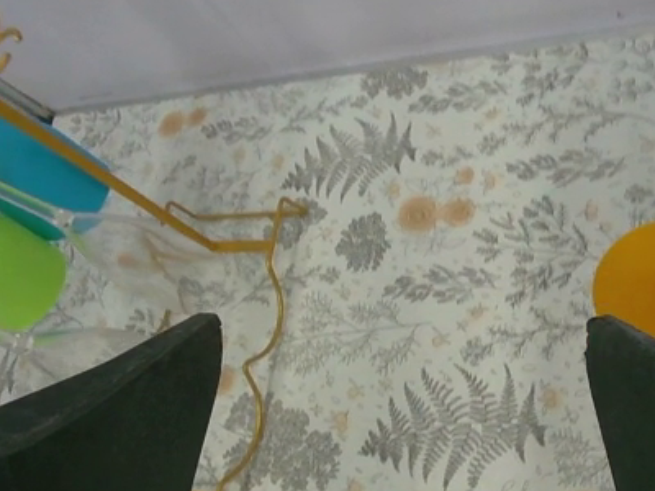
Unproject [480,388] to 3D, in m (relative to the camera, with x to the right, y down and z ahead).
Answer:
(0.125, 0.117, 0.514)

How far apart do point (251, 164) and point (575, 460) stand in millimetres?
469

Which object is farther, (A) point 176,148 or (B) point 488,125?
(A) point 176,148

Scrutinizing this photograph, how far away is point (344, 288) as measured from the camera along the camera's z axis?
617 mm

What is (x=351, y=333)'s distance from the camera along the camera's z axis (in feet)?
1.949

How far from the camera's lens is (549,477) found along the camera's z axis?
1.512ft

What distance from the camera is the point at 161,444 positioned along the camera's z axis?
0.384 feet

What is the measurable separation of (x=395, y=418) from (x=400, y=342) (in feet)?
0.215

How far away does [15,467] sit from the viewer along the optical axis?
76mm

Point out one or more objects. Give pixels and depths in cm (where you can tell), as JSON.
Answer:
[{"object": "rack", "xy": [146, 200], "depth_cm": 58.3}, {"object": "blue glass", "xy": [7, 151]}]

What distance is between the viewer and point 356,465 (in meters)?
0.540

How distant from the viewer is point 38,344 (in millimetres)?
404

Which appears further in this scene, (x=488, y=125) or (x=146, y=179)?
(x=146, y=179)

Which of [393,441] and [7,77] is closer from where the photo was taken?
[393,441]

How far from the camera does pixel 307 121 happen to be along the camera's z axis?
2.401 ft

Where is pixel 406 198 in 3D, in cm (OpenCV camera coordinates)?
(7.8, -4.6, 62.4)

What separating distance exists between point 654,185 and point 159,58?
0.597 metres

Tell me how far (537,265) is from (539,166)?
0.098 meters
